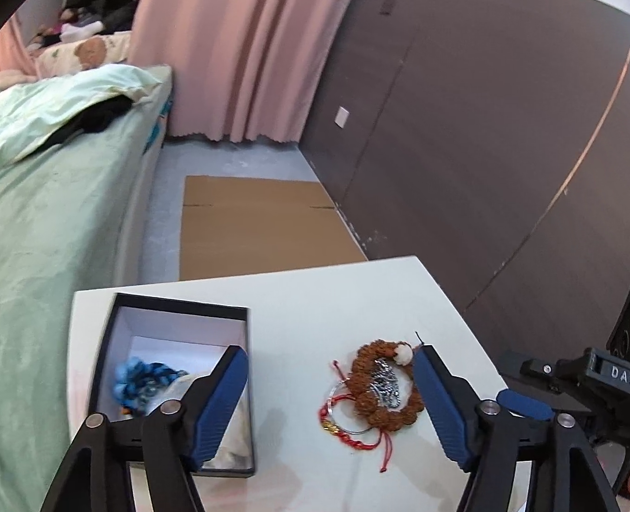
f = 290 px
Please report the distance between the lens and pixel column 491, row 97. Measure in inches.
I'd estimate 21.8 inches.

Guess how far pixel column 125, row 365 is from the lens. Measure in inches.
It's about 5.8 inches away.

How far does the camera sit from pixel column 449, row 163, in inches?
Approximately 28.1 inches.

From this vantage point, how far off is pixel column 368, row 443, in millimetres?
194 millimetres from the camera.

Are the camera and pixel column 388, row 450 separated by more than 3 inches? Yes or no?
yes

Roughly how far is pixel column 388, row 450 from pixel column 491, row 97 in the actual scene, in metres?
Just about 0.791 metres.

